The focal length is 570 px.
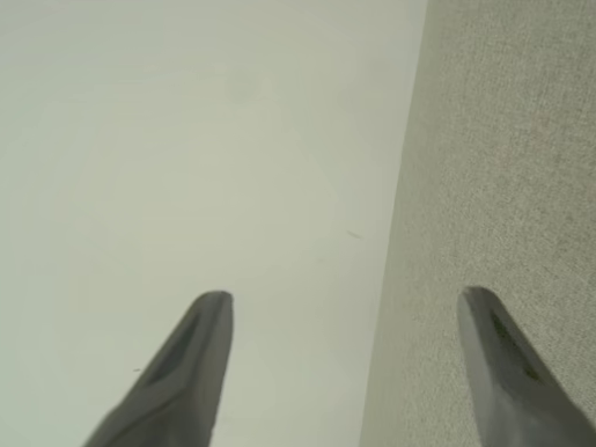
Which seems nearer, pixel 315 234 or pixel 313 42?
pixel 313 42

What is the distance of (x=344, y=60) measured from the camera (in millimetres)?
588

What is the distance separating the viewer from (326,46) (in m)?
0.584

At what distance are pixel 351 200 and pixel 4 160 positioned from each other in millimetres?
357

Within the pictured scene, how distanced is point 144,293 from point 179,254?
2.59 inches

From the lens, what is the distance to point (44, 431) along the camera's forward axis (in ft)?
2.400

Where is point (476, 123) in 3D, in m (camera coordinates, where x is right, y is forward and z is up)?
(0.090, 0.284, 0.051)

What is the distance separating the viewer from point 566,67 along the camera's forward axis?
207 millimetres

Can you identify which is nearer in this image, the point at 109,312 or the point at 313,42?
the point at 313,42

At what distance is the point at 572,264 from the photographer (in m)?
0.192

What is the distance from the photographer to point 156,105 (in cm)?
60.1

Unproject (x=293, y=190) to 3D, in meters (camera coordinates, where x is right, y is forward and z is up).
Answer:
(-0.004, 0.634, 0.036)

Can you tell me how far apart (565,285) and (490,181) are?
0.257 feet

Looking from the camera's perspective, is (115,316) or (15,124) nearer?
(15,124)

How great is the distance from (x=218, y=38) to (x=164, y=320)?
31.9 centimetres

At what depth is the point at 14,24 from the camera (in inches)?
22.60

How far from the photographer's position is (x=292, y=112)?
606mm

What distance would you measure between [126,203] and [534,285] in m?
0.503

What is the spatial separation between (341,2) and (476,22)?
0.972ft

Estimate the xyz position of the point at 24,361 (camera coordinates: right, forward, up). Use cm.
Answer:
(-32.4, 69.6, -16.6)

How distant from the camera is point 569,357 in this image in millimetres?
188
